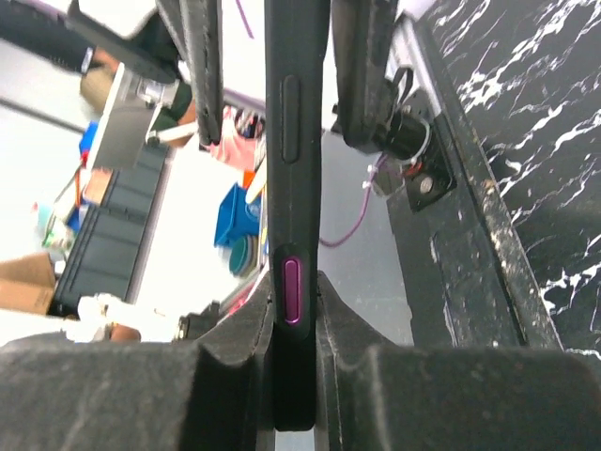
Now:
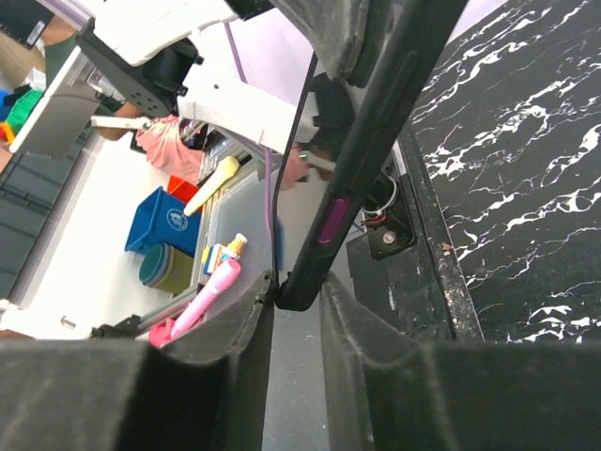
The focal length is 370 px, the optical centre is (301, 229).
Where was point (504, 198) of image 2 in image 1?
[550, 113]
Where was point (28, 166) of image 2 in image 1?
[124, 184]
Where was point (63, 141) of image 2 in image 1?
[129, 152]
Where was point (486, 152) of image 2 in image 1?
[527, 65]
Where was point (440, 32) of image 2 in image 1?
moved
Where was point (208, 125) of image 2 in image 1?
[257, 113]
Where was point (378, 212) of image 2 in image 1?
[413, 161]
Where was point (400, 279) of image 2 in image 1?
[441, 228]
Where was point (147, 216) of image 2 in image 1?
[228, 212]
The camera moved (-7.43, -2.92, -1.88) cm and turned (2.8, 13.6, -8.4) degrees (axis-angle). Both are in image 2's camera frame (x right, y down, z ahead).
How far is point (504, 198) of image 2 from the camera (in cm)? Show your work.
Same point in image 1: (550, 113)
Lens distortion: small
Without the rotation = (550, 113) rotated by (-2.8, -13.6, 8.4) degrees = (447, 172)
Shift in x = 447 − 504 = -57 px
Pixels from centre = 447 − 301 = 146 px
Depth = (focal length × move right − pixels from centre × move ahead) ÷ shift = (370 × (-7.43) − 146 × (-1.88)) ÷ (-57) = (-2749.1 − (-274.48)) ÷ (-57) = -2474.62 ÷ (-57) = 43.4 cm
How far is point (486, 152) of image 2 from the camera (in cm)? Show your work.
Same point in image 1: (527, 65)
Lens distortion: small
Without the rotation = (527, 65) rotated by (-2.8, -13.6, 8.4) degrees = (434, 127)
Shift in x = 434 − 486 = -52 px
Pixels from centre = 434 − 301 = 133 px
Depth = (focal length × move right − pixels from centre × move ahead) ÷ shift = (370 × (-7.43) − 133 × (-1.88)) ÷ (-52) = (-2749.1 − (-250.04)) ÷ (-52) = -2499.06 ÷ (-52) = 48.1 cm
